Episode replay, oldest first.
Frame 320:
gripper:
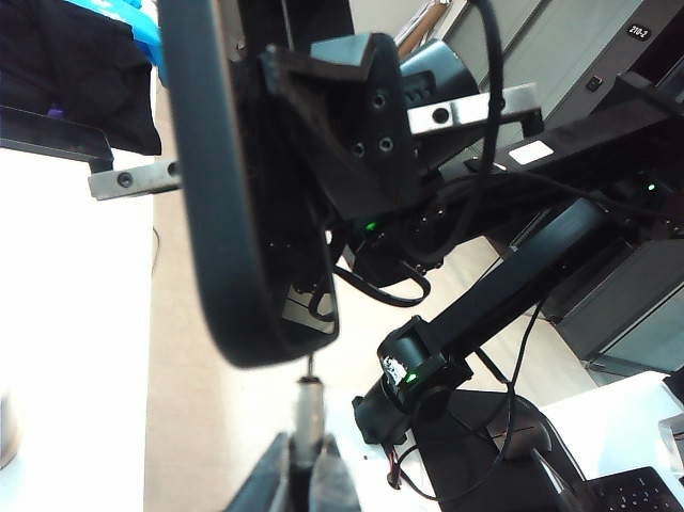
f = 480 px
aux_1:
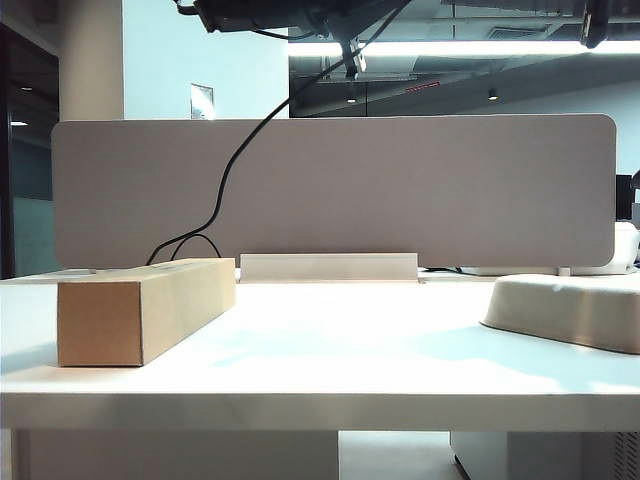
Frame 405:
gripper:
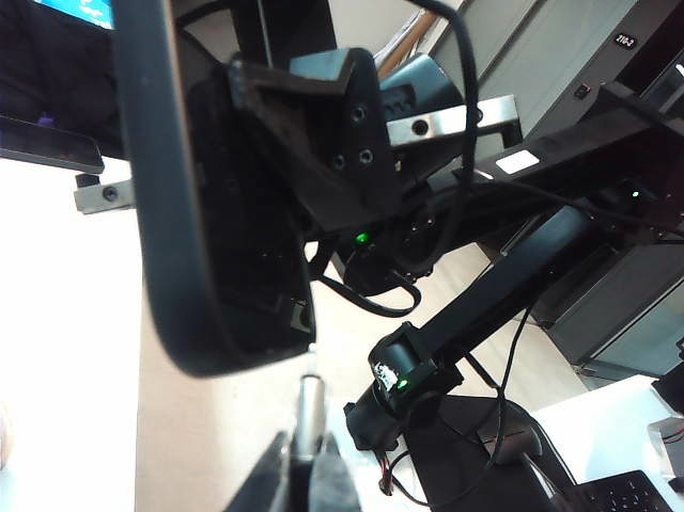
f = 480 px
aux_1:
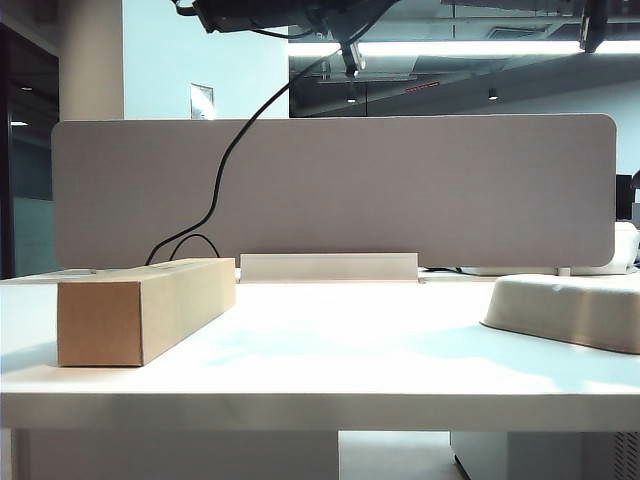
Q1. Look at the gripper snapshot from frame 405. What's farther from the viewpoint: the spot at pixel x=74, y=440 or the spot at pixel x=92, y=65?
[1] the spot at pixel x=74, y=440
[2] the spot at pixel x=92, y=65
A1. 2

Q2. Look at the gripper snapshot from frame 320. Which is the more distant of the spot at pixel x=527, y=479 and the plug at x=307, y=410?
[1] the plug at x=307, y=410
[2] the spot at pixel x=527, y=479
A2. 2

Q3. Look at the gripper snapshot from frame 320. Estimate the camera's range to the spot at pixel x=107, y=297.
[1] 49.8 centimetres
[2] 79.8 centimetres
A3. 1

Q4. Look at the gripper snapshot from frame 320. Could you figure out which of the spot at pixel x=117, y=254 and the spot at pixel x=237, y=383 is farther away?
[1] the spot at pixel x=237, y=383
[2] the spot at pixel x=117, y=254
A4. 1

